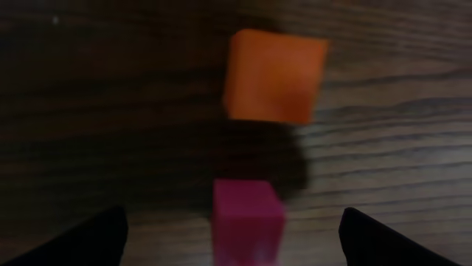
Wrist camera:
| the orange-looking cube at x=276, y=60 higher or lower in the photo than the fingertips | Higher |
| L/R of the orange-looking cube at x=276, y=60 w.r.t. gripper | Right |
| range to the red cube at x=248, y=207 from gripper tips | 0.5 inches |
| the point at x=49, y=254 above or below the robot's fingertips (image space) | Below |
